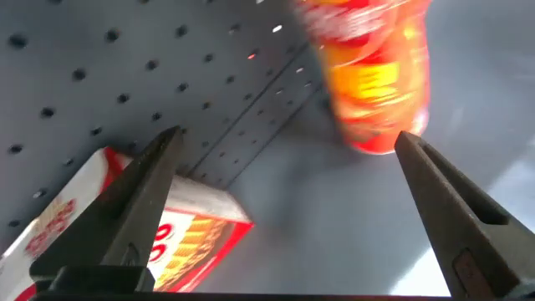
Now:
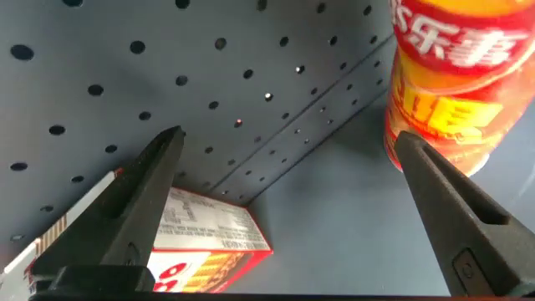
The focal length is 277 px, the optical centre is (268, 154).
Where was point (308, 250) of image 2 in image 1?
[284, 218]
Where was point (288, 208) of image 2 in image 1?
[263, 185]
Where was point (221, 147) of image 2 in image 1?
[194, 128]
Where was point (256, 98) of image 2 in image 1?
[219, 80]
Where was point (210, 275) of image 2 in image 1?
[197, 244]
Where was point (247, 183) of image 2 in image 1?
[223, 166]
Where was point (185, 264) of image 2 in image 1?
[171, 226]
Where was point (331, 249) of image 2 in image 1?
[304, 213]
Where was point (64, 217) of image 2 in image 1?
[57, 197]
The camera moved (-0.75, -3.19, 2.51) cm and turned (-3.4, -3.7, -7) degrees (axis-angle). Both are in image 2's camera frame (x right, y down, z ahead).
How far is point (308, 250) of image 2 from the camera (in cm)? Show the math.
Same point in image 1: (284, 218)
Lens distortion: small
With the camera's turn undone = (284, 218) rotated by (3.4, 3.7, 7) degrees = (295, 204)
Shift in y = 204 - 250 = -46 px
Pixels from centre = 204 - 154 = 50 px
Depth = (focal length · move down - pixels from centre · move ahead) / shift = (277 · (-3.19) - 50 · 2.51) / (-46) = (-883.63 - 125.5) / (-46) = -1009.13 / (-46) = 21.9 cm
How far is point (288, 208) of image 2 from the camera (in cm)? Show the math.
Same point in image 1: (263, 185)
Lens distortion: small
With the camera's turn undone = (263, 185) rotated by (3.4, 3.7, 7) degrees = (278, 169)
Shift in y = 169 - 208 = -39 px
Pixels from centre = 169 - 154 = 15 px
Depth = (focal length · move down - pixels from centre · move ahead) / shift = (277 · (-3.19) - 15 · 2.51) / (-39) = (-883.63 - 37.65) / (-39) = -921.28 / (-39) = 23.6 cm
